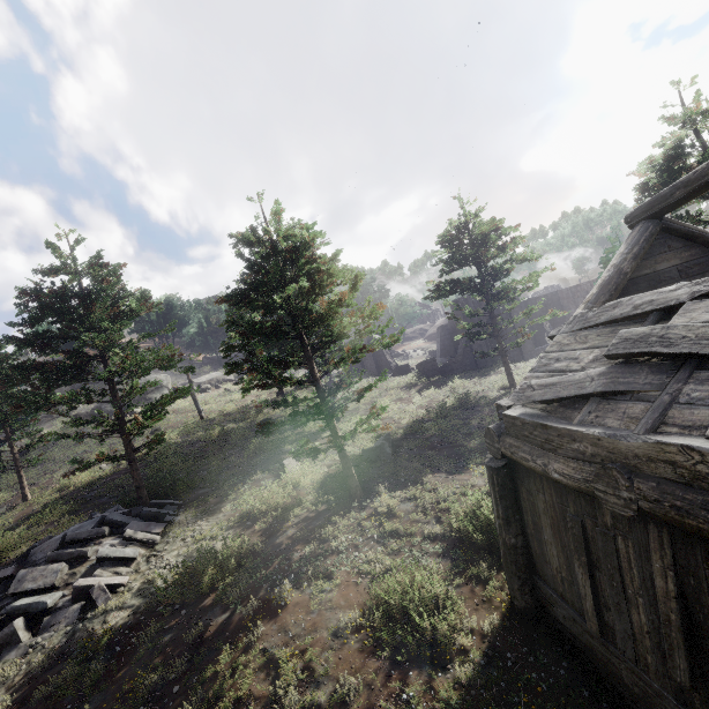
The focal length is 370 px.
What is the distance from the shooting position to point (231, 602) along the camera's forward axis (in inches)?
324

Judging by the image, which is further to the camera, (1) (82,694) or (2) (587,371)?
(1) (82,694)

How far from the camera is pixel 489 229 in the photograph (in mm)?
20906

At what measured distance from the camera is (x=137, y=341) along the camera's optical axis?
15514mm

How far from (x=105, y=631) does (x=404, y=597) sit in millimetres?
7266

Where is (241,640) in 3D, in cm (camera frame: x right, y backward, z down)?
(-221, -715, 558)

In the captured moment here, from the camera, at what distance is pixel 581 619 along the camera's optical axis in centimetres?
527

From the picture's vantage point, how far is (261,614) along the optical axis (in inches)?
293

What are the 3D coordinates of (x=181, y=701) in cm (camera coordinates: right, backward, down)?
(-301, -635, 604)

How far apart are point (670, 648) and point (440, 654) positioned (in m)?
3.46

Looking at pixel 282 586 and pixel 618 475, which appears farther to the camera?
pixel 282 586

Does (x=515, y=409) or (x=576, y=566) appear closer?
(x=576, y=566)

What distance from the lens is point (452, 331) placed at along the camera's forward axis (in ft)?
135

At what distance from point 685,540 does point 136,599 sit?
11449 mm

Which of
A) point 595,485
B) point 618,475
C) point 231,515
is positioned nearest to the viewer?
point 618,475

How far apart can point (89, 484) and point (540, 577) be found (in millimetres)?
22554

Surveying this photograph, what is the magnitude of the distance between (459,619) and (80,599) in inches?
391

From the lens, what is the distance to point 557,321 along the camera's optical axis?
35086mm

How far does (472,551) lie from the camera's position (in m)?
8.33

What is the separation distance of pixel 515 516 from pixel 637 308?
12.4 feet

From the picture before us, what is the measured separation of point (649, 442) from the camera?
11.9ft

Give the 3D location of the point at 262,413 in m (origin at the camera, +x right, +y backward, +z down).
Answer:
(-7.20, -28.71, 4.66)

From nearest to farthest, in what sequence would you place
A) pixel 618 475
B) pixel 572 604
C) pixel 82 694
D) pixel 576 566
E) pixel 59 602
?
1. pixel 618 475
2. pixel 576 566
3. pixel 572 604
4. pixel 82 694
5. pixel 59 602
